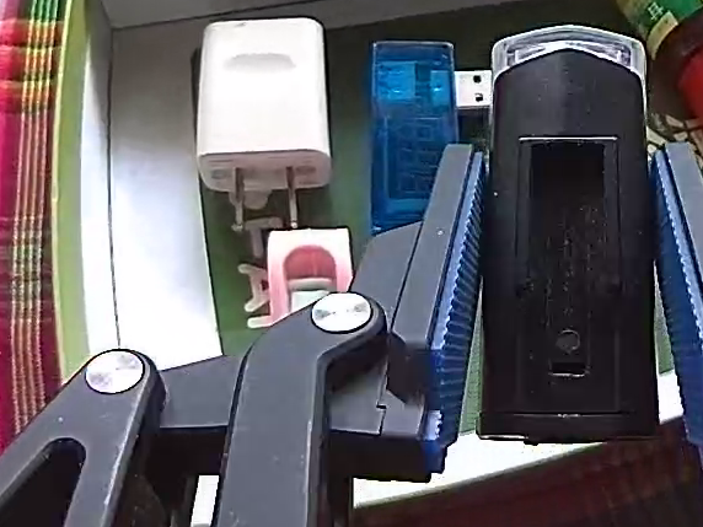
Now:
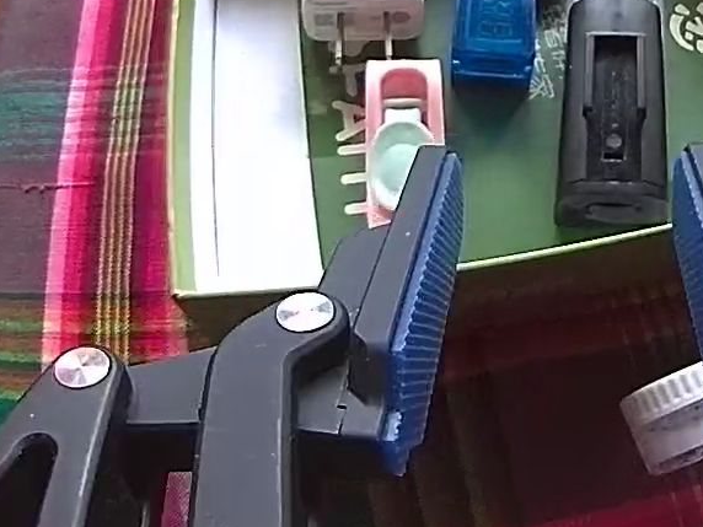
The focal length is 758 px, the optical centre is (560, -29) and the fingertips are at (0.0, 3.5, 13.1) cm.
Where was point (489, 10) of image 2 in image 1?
[408, 160]
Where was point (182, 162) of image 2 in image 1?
[79, 338]
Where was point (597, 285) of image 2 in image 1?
[541, 474]
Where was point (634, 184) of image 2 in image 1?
[582, 381]
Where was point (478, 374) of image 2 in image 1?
out of view
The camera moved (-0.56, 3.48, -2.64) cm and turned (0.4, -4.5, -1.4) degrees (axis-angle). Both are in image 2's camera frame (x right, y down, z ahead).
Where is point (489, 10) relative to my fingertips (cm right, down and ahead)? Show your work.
Same point in image 1: (408, 160)
Lens distortion: small
Corrected for the turn = (408, 160) rotated by (-0.4, 4.5, 1.4) degrees = (464, 160)
Shift in y = 160 - 10 = 150 px
Pixels from centre = 160 - (-29) = 189 px
Depth = (focal length · move down - pixels from centre · move ahead) / shift = (758 · 3.48 - 189 · (-2.64)) / 150 = (2637.84 - (-498.96)) / 150 = 3136.8 / 150 = 20.9 cm
Right of the camera = (x - centre x) · depth / focal length = (489 - 560) · 20.9 / 758 = -2.0 cm
Down from the camera = (y - centre y) · depth / focal length = (10 - (-29)) · 20.9 / 758 = 1.1 cm
From the fingertips = (right, down, depth) - fingertips = (-2.0, 1.1, 20.9) - (0.0, 3.5, 13.1) = (-2.0, -2.4, 7.8) cm
Between the fingers? no
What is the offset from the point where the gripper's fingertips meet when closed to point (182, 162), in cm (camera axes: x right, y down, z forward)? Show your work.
Same point in image 1: (79, 338)
Lens distortion: too large to triangulate
Estimated depth ≈ 14.3 cm
Right of the camera ≈ -8.0 cm
Down from the camera ≈ 4.1 cm
From the fingertips = (right, down, depth) - fingertips = (-8.0, 4.1, 14.3) - (0.0, 3.5, 13.1) = (-8.0, 0.6, 1.2) cm
Between the fingers? no
